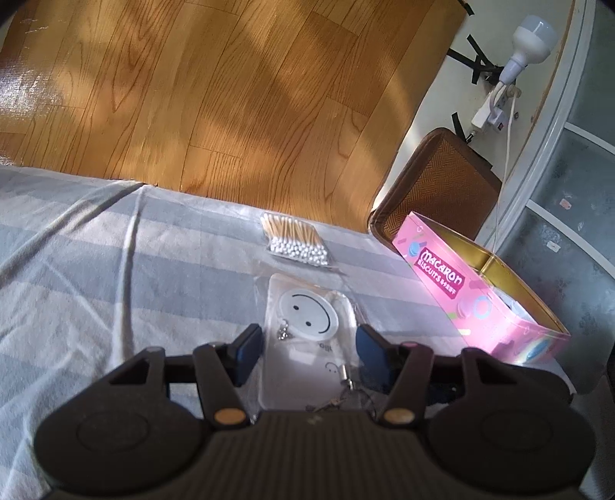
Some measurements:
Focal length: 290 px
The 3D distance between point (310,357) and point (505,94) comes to 65.3 cm.
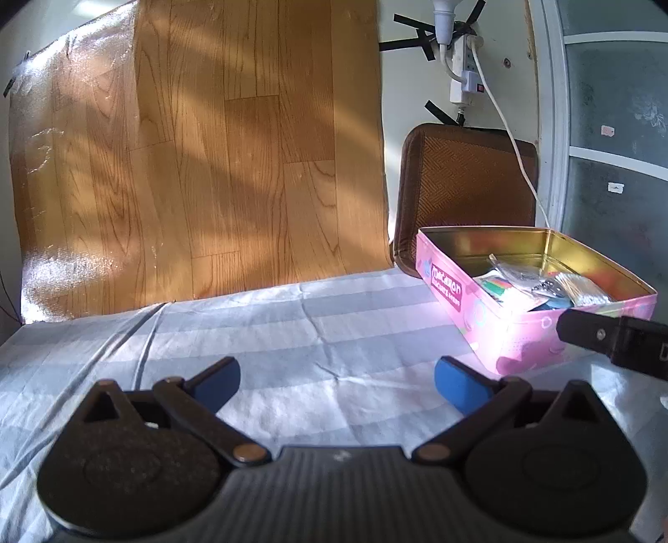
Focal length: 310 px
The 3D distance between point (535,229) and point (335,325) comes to 45.3 cm.
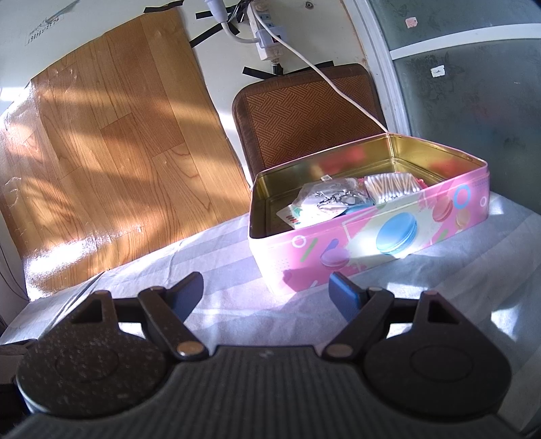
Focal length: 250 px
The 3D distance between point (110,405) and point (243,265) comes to 31.1 cm.
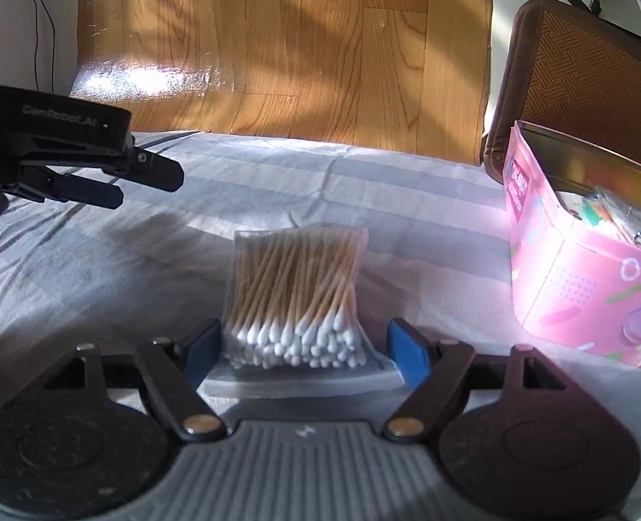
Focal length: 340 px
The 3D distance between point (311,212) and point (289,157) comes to 13.7 cm.
